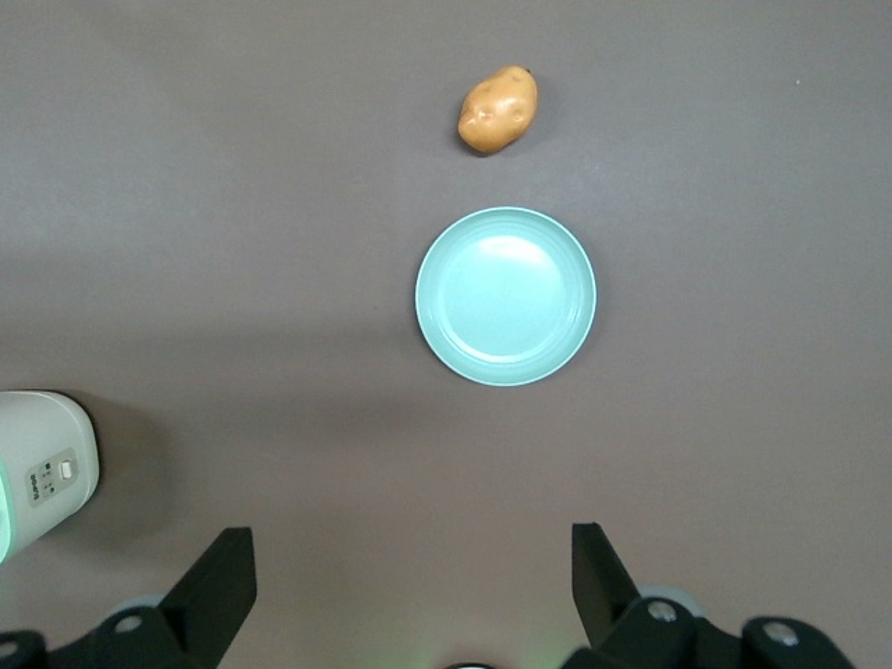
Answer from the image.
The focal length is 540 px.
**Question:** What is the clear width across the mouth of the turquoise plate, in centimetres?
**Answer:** Approx. 18.1 centimeters.

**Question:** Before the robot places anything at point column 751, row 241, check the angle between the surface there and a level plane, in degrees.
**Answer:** Approx. 0°.

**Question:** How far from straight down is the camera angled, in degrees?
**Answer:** Approx. 9°.

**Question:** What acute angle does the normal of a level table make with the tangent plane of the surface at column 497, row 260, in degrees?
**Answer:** Approx. 89°.

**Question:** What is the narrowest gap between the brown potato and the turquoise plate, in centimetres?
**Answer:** Approx. 5.7 centimeters.

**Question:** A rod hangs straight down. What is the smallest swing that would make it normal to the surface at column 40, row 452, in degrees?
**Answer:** Approx. 86°.

